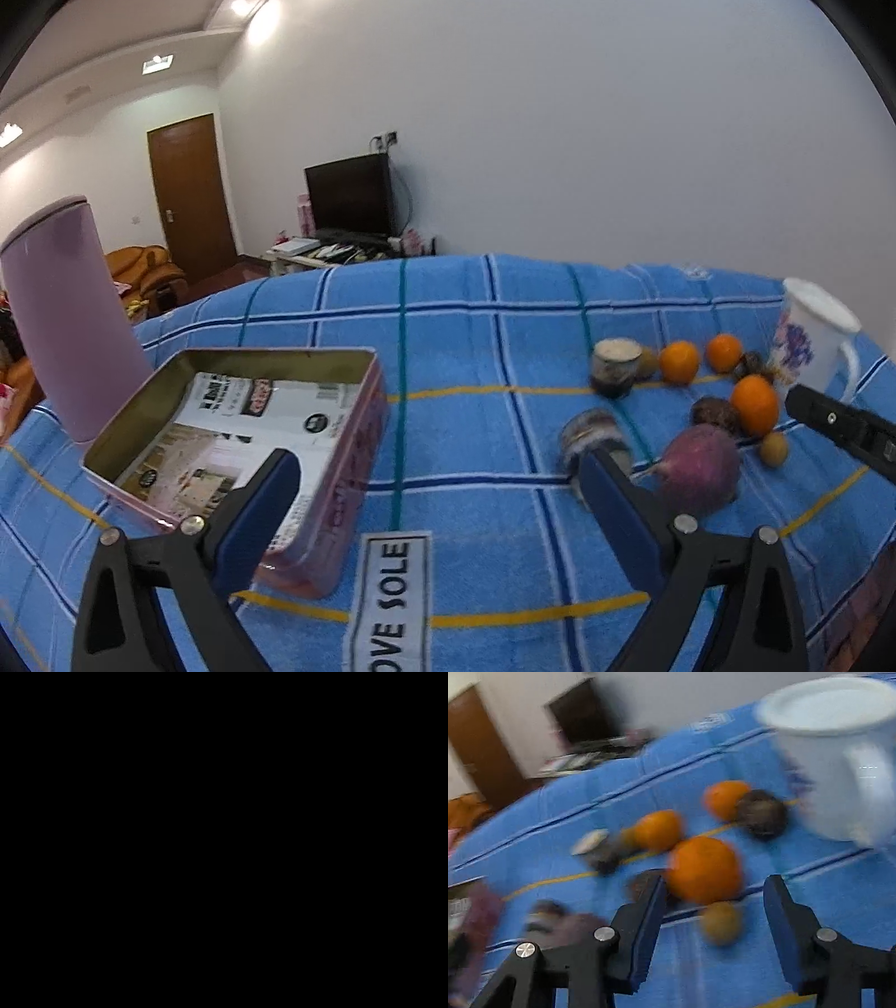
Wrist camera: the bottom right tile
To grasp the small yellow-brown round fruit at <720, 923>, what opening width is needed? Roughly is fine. approx. 3 centimetres
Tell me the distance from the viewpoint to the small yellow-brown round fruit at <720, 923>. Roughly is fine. approx. 15 centimetres
